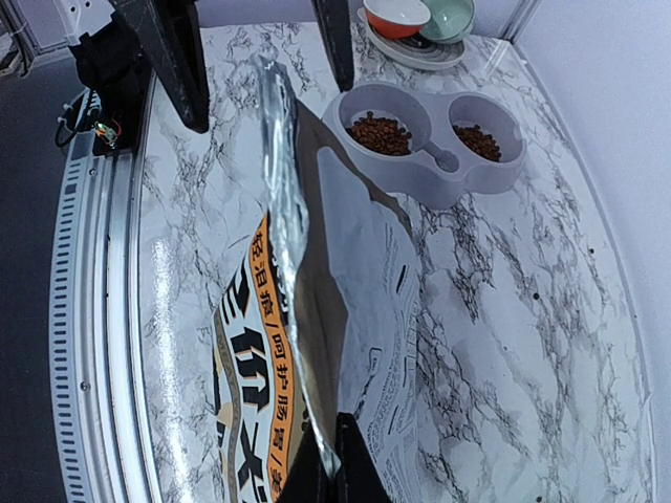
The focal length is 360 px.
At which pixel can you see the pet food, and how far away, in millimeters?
(380, 132), 461 millimeters

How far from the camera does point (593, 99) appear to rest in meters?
0.495

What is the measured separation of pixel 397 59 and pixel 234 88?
26.9 centimetres

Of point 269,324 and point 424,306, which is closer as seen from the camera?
point 269,324

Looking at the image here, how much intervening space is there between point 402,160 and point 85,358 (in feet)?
1.422

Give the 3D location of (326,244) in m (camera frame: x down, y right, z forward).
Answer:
(-0.001, 0.000, 0.095)

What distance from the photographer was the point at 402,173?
42.5 centimetres

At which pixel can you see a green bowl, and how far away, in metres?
(450, 16), 0.539 metres

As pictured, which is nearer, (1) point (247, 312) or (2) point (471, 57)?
(1) point (247, 312)

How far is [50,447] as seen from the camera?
0.288 m

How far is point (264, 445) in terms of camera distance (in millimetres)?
132

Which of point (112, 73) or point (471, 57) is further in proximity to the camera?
point (471, 57)

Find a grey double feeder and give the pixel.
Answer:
(440, 183)

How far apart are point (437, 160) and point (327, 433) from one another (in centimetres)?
42.0

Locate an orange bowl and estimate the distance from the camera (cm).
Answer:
(397, 16), 53.9 cm

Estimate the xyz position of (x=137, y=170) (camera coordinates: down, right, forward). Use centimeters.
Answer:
(-10.3, -24.7, 42.1)

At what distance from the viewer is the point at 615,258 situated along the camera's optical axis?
47.6 cm

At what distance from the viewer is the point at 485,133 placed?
512 mm

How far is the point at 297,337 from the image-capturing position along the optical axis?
0.252 ft

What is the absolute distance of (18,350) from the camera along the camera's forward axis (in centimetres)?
31.8

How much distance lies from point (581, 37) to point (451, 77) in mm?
289
